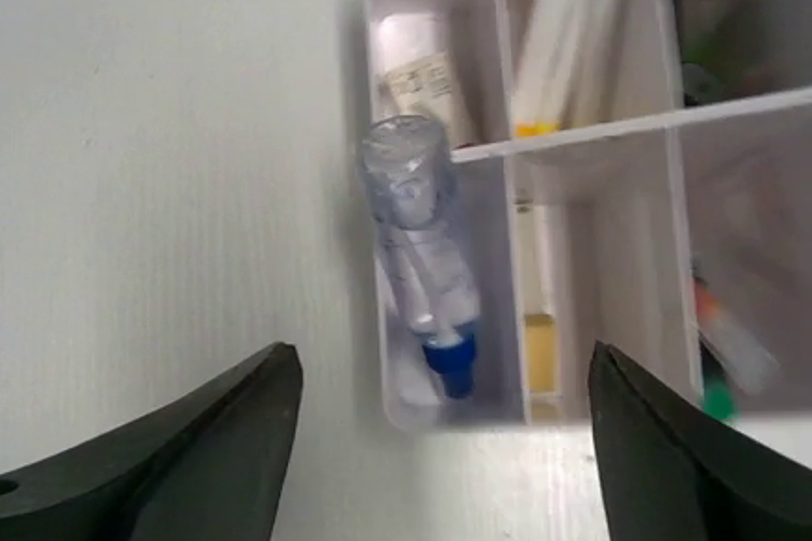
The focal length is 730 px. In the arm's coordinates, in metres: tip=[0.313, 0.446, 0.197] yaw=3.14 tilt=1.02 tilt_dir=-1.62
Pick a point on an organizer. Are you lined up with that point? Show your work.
Organizer: at (740, 186)
Where the gripper would land if lowered straight down: (431, 369)
Gap right in the picture ≈ 0.115 m
Gap up in the picture ≈ 0.069 m
Picture right, in the arm's axes = (cos(yaw), sin(yaw)) = (cos(3.14), sin(3.14)) = (-1.000, 0.002)
Picture up, in the arm's axes = (-sin(yaw), cos(yaw)) = (-0.002, -1.000)
Move = gap right · picture right + gap up · picture up = 0.115 · (-1.000, 0.002) + 0.069 · (-0.002, -1.000) = (-0.115, -0.069) m
Goal = tip + move = (0.313, 0.446) + (-0.115, -0.069) = (0.198, 0.377) m
Length of the move = √((-0.115)² + (-0.069)²) = 0.134 m
Lined up (within 0.02 m)? 0.134 ≥ 0.02, so no
